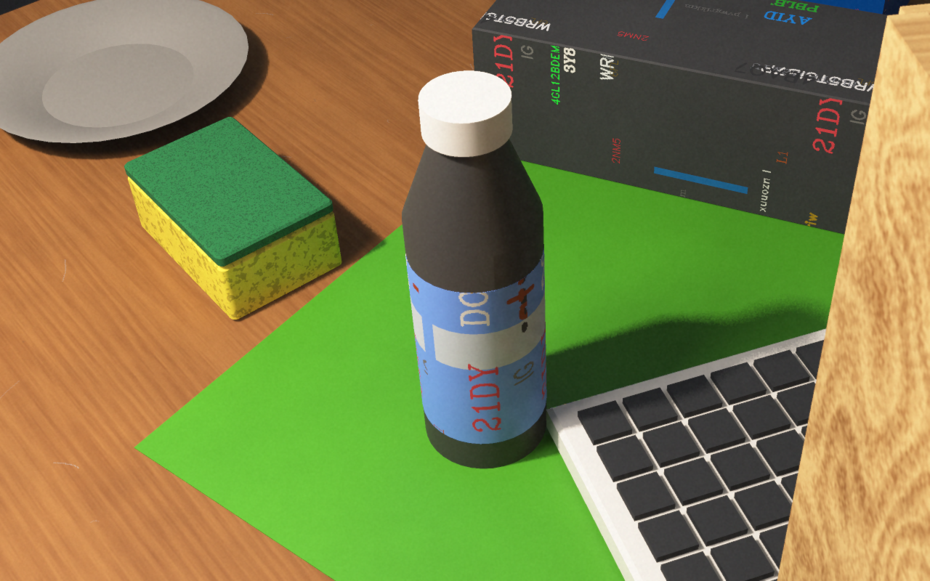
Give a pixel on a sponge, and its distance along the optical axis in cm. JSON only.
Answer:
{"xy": [235, 216], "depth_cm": 55.5}

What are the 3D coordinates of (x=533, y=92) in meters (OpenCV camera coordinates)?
(0.033, -0.095, 0.604)

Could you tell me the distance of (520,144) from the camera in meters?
0.629

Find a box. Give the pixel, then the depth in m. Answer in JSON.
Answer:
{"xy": [692, 96], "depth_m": 0.567}

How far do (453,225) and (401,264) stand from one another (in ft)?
0.563

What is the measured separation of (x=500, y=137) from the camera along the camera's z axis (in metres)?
0.401

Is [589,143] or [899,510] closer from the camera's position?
[899,510]

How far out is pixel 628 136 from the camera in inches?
23.50

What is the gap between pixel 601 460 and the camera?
472mm

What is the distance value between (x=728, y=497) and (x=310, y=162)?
29.7 centimetres

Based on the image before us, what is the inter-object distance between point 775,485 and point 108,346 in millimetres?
291

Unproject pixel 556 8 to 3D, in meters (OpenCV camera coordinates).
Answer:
(0.044, -0.136, 0.604)

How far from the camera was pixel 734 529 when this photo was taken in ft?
1.450

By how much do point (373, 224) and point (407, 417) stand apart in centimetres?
12.8

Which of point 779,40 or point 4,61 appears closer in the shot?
point 779,40

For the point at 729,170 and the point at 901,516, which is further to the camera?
the point at 729,170

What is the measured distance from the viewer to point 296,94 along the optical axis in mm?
694

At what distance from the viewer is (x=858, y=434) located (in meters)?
0.274

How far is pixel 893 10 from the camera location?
69.5cm
